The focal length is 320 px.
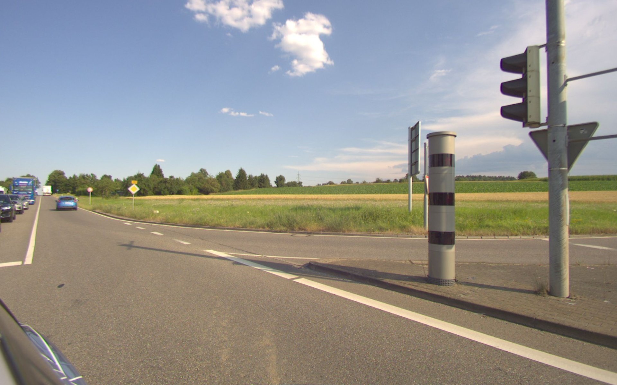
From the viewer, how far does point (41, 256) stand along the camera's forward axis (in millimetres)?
7948

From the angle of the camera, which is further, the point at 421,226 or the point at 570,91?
the point at 421,226

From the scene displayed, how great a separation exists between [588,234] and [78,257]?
17077 millimetres

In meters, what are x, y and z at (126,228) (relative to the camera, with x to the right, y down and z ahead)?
(-8.35, 1.72, 15.10)

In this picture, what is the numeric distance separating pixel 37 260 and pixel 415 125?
1573cm

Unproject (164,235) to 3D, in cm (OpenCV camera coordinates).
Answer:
(-543, 168, 1247)

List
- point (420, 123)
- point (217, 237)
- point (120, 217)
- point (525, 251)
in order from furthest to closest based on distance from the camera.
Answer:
point (120, 217), point (420, 123), point (217, 237), point (525, 251)

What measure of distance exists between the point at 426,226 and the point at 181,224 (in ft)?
38.6

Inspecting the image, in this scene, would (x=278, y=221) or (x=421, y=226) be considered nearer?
(x=421, y=226)

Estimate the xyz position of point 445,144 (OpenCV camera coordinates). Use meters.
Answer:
(2.22, -0.72, 5.01)

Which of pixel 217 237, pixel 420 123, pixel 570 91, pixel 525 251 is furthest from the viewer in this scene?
pixel 420 123

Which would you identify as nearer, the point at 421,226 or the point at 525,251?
the point at 525,251

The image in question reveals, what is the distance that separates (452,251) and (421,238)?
9.64 ft

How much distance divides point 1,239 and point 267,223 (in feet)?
31.5

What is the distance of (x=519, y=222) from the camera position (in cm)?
1297

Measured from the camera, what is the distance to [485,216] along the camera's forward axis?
1407cm

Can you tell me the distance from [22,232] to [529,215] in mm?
23168

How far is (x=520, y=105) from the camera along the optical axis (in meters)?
4.74

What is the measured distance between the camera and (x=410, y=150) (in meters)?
17.7

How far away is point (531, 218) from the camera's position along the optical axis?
13.8 m

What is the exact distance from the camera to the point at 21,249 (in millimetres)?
9097

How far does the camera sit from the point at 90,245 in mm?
9807

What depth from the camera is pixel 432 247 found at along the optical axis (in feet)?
31.5
